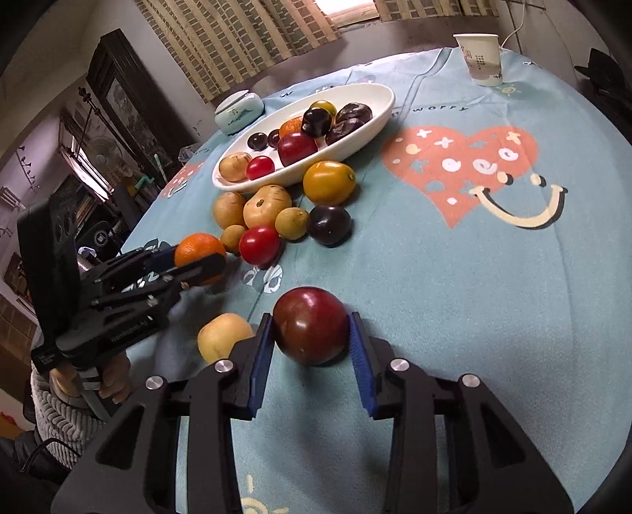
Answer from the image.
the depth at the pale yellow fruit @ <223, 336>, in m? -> Looks like 0.13m.
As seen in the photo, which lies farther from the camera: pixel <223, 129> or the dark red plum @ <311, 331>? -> Pixel <223, 129> is the farther one.
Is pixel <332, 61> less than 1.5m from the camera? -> yes
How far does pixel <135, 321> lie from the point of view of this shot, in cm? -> It's about 11cm away.
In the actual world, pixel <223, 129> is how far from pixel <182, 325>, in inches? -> I'd say 21in.
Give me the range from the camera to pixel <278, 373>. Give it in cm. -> The depth is 13cm.
